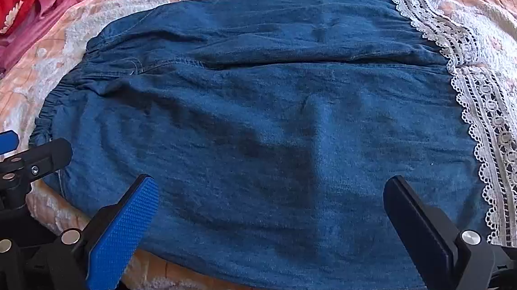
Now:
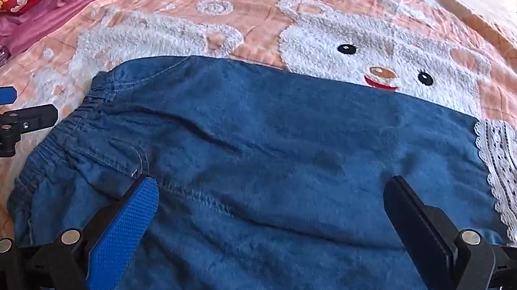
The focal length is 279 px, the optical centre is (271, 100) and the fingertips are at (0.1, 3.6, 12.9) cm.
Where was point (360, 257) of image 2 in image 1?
[304, 66]
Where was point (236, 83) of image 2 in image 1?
[195, 10]
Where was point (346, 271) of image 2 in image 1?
[297, 78]
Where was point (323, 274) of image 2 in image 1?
[279, 82]
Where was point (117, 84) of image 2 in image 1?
[107, 38]
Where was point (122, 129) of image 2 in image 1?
[117, 55]
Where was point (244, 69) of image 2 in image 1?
[199, 3]
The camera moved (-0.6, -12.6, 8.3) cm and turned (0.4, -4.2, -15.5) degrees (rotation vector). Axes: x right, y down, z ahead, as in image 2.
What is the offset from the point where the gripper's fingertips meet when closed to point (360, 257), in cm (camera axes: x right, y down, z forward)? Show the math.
Match in image 1: (304, 66)
Lens distortion: too large to triangulate
Depth ≈ 16.2 cm
Right of the camera ≈ 6.1 cm
Down from the camera ≈ 10.8 cm
Offset = (right, down, depth) - fingertips = (6.1, 10.8, 16.2) - (0.1, 3.6, 12.9) = (6.0, 7.2, 3.3) cm
Between the fingers? no
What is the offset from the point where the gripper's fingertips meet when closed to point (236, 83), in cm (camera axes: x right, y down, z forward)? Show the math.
Match in image 1: (195, 10)
Lens distortion: too large to triangulate
Depth ≈ 28.4 cm
Right of the camera = (x - centre x) × depth / focal length = (236 - 271) × 28.4 / 279 = -3.6 cm
Down from the camera = (y - centre y) × depth / focal length = (83 - 100) × 28.4 / 279 = -1.7 cm
Offset = (right, down, depth) - fingertips = (-3.6, -1.7, 28.4) - (0.1, 3.6, 12.9) = (-3.7, -5.3, 15.5) cm
Between the fingers? no
